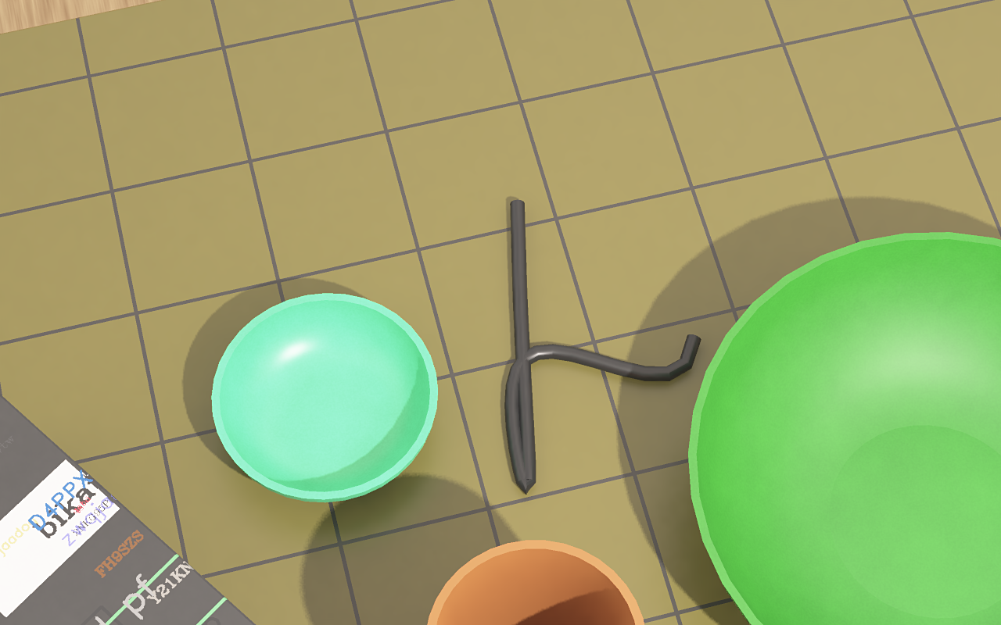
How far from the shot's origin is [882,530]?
798mm

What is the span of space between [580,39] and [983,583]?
0.940 feet

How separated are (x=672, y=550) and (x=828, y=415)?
81mm

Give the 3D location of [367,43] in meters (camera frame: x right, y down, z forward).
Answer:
(-0.057, -0.115, 0.902)

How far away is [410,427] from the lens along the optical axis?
0.811 m

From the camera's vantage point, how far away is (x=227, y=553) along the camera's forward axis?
0.799 meters

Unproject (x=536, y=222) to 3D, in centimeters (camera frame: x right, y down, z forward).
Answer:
(1.5, -3.7, 86.2)

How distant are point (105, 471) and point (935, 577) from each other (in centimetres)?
31.9

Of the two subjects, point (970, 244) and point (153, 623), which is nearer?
point (153, 623)

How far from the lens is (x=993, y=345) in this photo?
81.7 cm

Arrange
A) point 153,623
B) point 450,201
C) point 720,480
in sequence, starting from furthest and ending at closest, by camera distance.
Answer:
point 450,201 > point 720,480 > point 153,623

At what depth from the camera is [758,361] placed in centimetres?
79.8

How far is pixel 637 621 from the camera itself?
694mm

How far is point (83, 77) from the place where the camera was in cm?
89.4

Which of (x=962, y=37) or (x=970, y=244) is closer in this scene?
(x=970, y=244)

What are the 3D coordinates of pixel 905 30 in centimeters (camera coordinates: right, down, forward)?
(17.4, -12.1, 90.4)

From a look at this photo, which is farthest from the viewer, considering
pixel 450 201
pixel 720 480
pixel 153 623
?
pixel 450 201

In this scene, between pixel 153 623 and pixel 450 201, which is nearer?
pixel 153 623

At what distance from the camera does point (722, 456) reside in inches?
30.86

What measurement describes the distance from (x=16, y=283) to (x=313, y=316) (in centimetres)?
12.6

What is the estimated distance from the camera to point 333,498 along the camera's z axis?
0.782 m

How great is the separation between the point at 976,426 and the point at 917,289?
5.8 centimetres

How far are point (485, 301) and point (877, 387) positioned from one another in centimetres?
15.9
